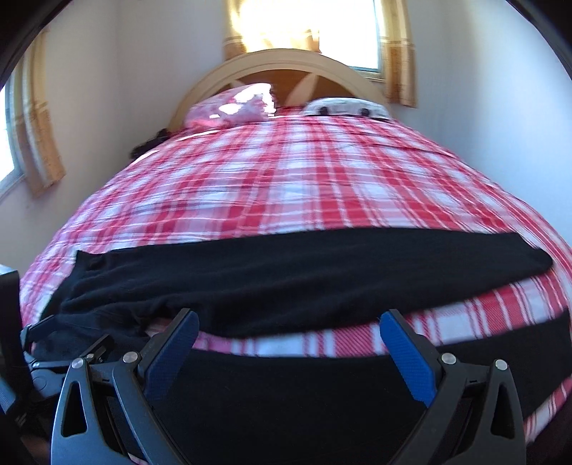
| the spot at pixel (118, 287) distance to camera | 23.8 cm |
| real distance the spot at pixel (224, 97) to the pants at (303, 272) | 133.2 cm |
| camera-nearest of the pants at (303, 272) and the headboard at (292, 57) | the pants |
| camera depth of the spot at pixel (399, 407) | 11.8 cm |
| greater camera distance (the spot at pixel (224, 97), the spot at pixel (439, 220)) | the spot at pixel (224, 97) |
